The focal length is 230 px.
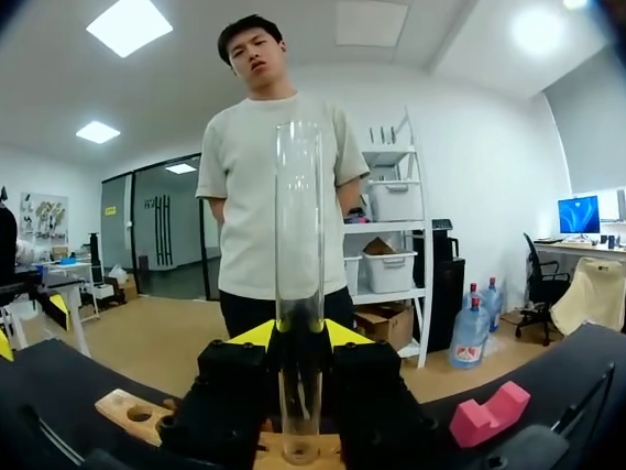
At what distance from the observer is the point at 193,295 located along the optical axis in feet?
10.491

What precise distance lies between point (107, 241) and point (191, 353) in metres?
3.615

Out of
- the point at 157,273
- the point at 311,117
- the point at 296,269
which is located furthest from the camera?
the point at 157,273

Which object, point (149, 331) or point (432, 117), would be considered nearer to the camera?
point (432, 117)

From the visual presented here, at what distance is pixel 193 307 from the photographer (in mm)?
2793

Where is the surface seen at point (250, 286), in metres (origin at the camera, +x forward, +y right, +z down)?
(0.538, -0.151, 0.125)

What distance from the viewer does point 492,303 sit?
55.74 inches

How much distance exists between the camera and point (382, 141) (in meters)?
1.360

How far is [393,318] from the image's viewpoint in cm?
126.4

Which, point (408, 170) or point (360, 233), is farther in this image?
point (360, 233)

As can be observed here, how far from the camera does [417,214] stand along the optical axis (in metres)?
1.265

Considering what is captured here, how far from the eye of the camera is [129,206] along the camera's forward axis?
3243mm

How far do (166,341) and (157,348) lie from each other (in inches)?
6.22

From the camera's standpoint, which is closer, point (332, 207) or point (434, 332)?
point (332, 207)

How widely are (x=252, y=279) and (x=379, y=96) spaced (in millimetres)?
1939

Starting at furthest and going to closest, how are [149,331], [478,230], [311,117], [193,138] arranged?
[193,138] > [149,331] > [478,230] > [311,117]

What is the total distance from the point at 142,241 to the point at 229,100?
2.732 m

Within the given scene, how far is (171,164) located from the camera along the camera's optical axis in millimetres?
3075

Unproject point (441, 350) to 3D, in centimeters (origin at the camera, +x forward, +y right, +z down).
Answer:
(141.2, 98.4, 87.3)

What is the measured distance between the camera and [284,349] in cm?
9.5

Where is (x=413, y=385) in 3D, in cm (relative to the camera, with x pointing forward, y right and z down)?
(109.7, 61.3, 91.1)

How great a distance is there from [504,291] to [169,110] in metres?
4.506

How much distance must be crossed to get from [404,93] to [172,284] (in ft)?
13.287
